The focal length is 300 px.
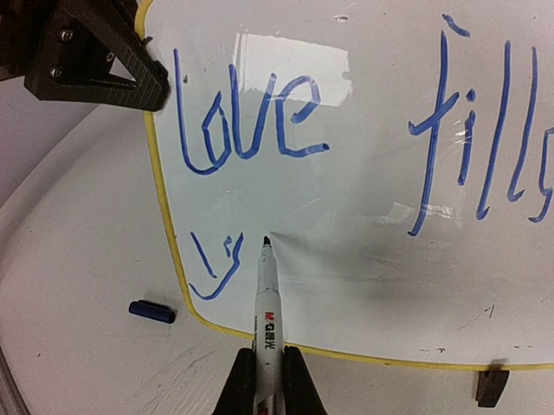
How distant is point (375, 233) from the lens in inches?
5.03

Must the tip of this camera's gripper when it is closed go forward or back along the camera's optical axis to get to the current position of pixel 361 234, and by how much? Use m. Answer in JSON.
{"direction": "forward", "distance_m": 0.037}

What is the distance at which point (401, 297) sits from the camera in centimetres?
13.9

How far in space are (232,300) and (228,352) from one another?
2.29 inches

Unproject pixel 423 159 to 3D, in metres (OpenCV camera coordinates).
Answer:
(0.061, -0.020, 0.107)

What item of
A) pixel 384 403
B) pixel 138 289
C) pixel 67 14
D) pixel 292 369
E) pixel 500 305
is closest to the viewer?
pixel 292 369

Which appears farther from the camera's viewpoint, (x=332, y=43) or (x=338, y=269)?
(x=338, y=269)

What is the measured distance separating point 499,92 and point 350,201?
79 millimetres

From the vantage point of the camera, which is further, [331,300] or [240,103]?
[331,300]

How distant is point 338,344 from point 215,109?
15.0cm

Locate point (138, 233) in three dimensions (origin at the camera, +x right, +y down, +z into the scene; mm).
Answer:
(-136, 26, 286)

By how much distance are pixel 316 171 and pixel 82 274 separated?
277 mm

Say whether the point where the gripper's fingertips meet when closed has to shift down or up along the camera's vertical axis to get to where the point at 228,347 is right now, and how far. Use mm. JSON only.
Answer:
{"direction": "down", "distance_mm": 53}

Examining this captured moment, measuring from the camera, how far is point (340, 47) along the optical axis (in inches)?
3.89

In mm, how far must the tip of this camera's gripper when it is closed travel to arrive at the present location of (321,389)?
117

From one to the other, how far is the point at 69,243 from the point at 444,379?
0.39 metres

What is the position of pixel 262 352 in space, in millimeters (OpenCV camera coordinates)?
(-2, 47, 89)

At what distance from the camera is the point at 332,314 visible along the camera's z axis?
0.16 metres

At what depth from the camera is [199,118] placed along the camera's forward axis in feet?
0.43

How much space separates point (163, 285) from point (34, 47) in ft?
0.69

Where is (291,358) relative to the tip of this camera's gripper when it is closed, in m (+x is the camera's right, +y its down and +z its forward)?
(0.004, -0.006, -0.012)

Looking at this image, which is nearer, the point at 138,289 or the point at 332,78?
the point at 332,78

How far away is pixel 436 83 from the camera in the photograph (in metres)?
0.09

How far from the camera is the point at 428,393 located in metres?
0.16

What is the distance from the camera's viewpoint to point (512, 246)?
108mm

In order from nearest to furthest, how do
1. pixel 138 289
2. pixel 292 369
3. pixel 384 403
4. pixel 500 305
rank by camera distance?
pixel 292 369 < pixel 500 305 < pixel 384 403 < pixel 138 289

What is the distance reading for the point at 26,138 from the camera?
0.40 m
